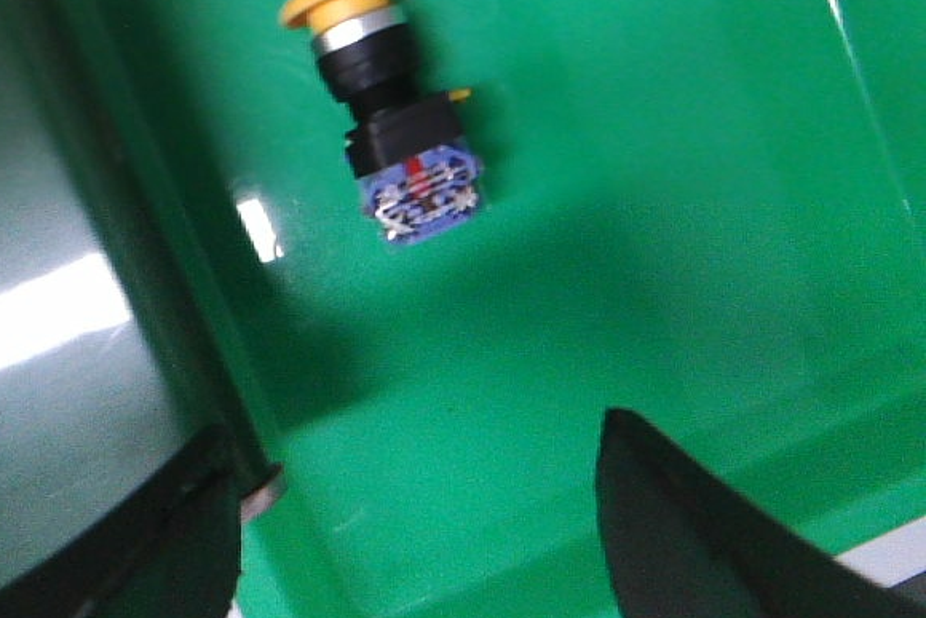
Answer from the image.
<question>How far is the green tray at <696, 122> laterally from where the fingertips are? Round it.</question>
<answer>Right by 9 centimetres</answer>
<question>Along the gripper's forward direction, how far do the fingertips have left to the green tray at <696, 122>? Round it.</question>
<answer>About 16 centimetres</answer>
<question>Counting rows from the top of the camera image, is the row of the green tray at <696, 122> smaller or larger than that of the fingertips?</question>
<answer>Smaller</answer>
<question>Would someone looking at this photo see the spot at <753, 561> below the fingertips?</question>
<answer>Yes</answer>
